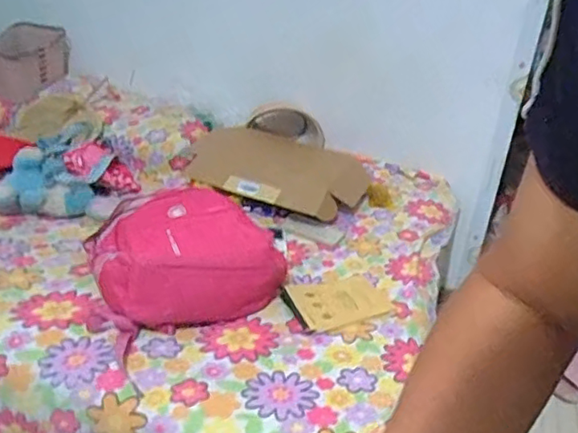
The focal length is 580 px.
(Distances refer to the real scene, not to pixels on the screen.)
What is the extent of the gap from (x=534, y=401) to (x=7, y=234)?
1301 mm

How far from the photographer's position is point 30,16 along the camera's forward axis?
2.154 m

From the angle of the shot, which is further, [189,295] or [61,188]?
[61,188]

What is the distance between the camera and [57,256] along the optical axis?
1267mm

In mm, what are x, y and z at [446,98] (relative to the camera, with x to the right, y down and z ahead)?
(451, -339, 1668)

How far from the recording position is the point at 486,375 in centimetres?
32.8

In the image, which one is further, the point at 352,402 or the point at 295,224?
the point at 295,224

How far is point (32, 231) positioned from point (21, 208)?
2.69 inches

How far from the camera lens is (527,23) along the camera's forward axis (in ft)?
5.042

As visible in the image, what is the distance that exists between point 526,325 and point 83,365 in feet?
2.737

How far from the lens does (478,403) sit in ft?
1.074

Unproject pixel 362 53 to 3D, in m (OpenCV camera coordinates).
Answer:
(0.217, -0.483, 1.722)

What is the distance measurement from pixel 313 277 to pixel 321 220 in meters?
0.226

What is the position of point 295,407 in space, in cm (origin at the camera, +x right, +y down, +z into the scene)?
(1.1, 31.0, 94.4)

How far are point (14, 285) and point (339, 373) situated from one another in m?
0.666

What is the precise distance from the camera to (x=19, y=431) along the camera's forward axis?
1.035 metres

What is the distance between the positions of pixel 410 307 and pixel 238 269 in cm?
38.9

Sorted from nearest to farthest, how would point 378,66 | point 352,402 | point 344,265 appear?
point 352,402, point 344,265, point 378,66

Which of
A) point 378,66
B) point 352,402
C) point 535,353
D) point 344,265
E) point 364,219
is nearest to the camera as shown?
point 535,353

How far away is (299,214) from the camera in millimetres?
1471

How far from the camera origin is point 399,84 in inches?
67.95

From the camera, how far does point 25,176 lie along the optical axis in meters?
1.433
